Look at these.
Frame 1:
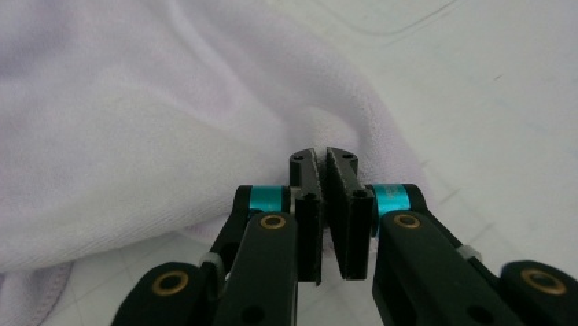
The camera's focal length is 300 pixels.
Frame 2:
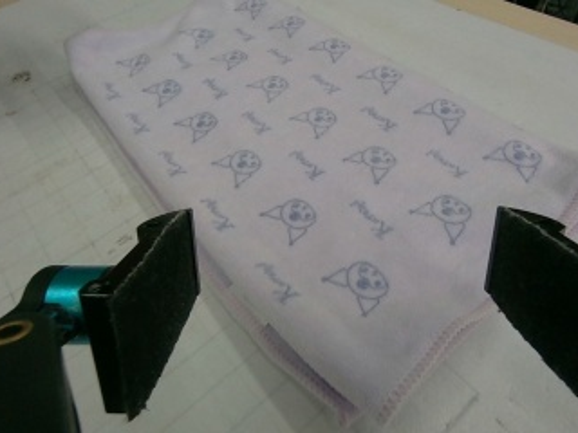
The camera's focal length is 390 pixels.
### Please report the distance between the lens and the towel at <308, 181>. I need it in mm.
225

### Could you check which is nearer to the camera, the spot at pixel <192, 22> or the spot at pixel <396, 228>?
spot at pixel <396, 228>

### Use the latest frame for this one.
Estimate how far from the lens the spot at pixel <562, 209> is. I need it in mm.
182

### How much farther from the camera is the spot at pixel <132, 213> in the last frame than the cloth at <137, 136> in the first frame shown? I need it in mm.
74

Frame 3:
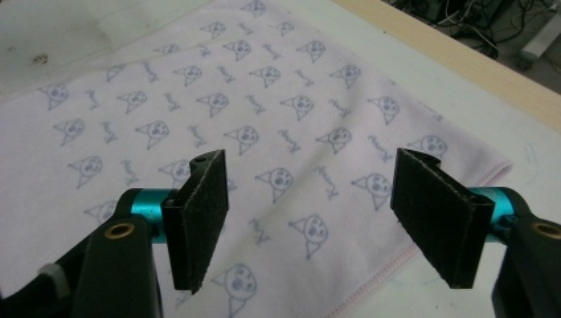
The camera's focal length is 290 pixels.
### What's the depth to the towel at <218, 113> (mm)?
264

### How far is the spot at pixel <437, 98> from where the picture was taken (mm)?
270

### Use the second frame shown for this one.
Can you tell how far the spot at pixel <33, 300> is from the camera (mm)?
72

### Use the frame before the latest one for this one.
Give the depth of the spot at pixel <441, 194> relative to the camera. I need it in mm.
207

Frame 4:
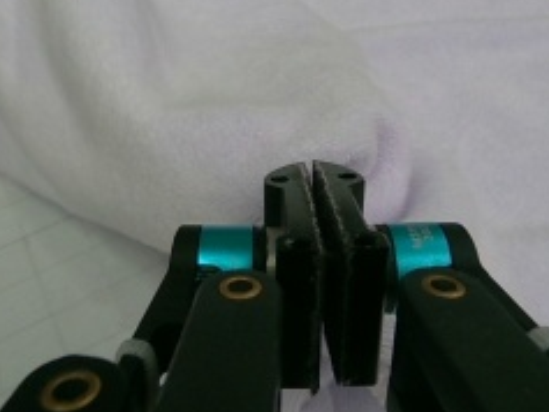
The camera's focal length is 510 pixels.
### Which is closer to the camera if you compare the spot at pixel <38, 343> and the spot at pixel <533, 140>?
spot at pixel <38, 343>

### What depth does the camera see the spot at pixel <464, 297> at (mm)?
70

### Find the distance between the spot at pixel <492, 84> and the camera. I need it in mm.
268

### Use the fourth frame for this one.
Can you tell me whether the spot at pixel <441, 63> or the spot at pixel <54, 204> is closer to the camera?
spot at pixel <54, 204>

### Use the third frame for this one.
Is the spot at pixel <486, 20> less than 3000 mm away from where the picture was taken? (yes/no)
yes

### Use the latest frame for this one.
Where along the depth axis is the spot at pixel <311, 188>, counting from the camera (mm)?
114

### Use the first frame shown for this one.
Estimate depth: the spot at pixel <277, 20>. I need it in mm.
163

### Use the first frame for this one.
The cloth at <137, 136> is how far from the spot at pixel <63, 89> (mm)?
64

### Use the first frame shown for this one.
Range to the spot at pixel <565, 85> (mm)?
161

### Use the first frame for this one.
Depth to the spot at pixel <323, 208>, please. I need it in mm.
81

